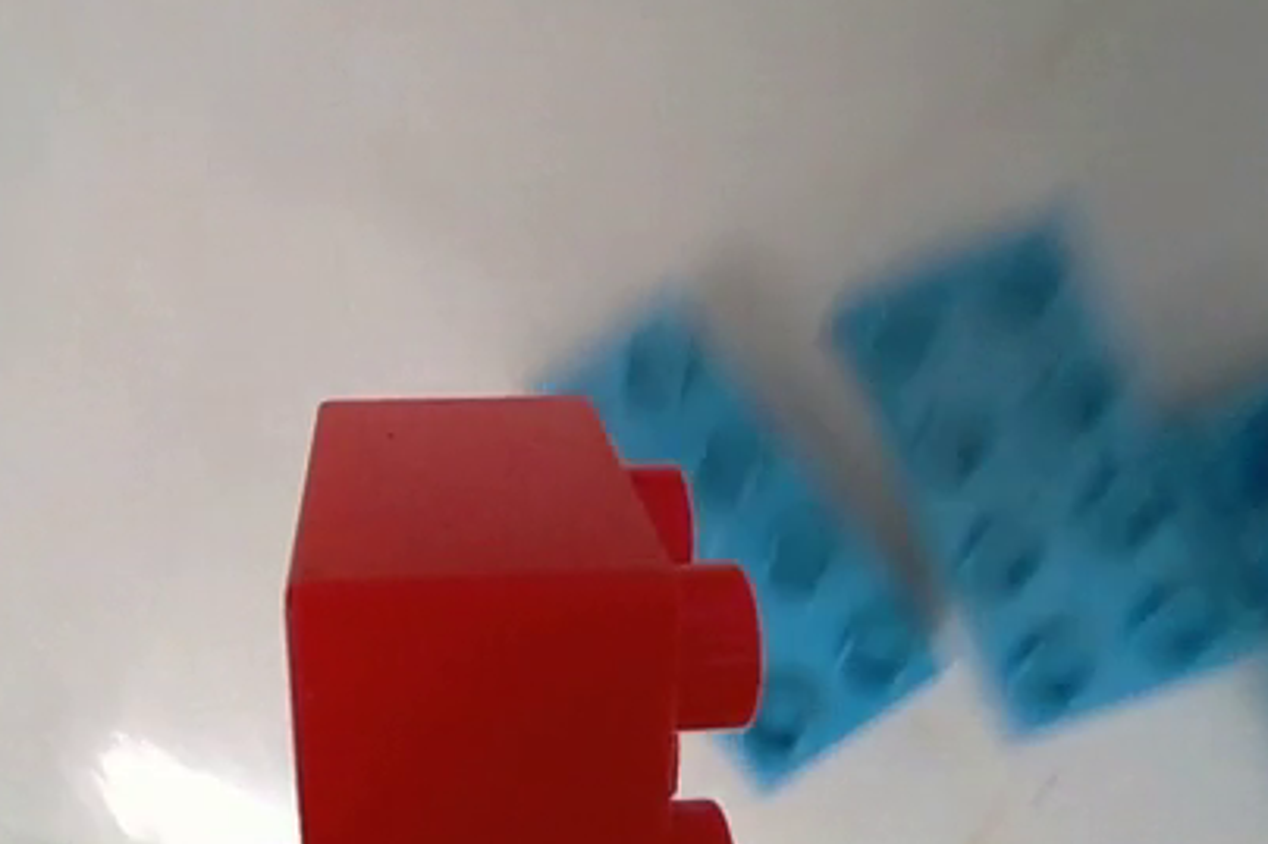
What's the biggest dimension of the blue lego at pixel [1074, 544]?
62 mm

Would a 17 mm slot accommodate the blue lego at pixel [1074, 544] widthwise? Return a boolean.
false

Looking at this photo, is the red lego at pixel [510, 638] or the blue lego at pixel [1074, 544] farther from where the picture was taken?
the blue lego

